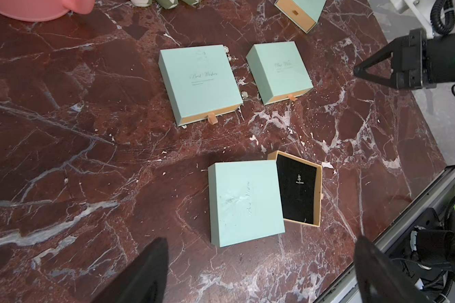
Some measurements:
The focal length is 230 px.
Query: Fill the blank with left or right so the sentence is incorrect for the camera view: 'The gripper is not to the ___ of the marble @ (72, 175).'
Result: right
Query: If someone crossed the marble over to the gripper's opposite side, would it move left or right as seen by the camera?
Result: right
